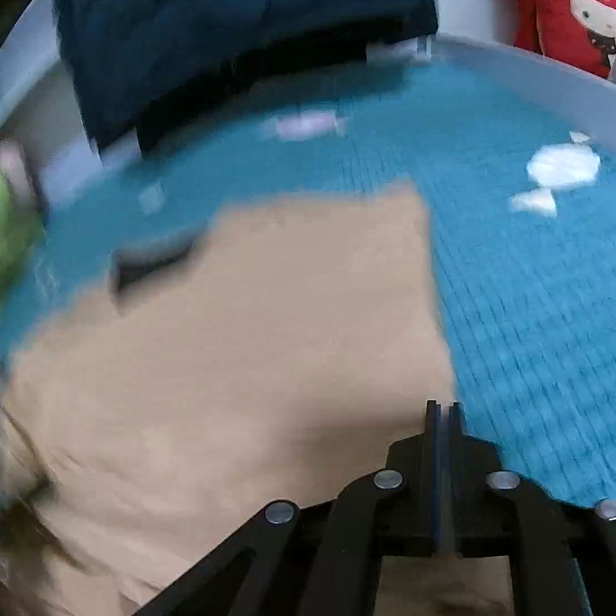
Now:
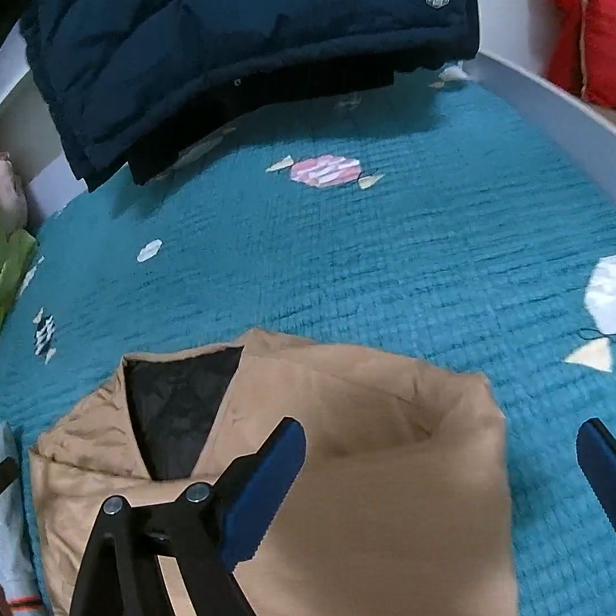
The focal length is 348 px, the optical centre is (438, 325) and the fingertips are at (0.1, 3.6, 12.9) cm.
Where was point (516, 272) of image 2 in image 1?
[466, 159]
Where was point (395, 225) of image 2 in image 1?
[364, 147]
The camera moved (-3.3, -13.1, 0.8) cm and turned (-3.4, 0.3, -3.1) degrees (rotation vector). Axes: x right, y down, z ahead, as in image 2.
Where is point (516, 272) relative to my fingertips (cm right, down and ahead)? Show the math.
Same point in image 1: (466, 159)
Lens distortion: too large to triangulate
Depth ≈ 28.5 cm
Right of the camera = (x - centre x) · depth / focal length = (516 - 438) · 28.5 / 348 = 6.4 cm
Down from the camera = (y - centre y) · depth / focal length = (272 - 325) · 28.5 / 348 = -4.3 cm
Offset = (right, down, depth) - fingertips = (6.4, -4.3, 28.5) - (0.1, 3.6, 12.9) = (6.3, -7.9, 15.6) cm
Is that point where the fingertips would close? no
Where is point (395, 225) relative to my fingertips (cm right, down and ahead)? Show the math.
Same point in image 1: (364, 147)
Lens distortion: too large to triangulate
Depth ≈ 31.9 cm
Right of the camera ≈ -4.1 cm
Down from the camera ≈ -9.5 cm
Offset = (right, down, depth) - fingertips = (-4.1, -9.5, 31.9) - (0.1, 3.6, 12.9) = (-4.2, -13.1, 19.0) cm
Is that point where the fingertips would close? no
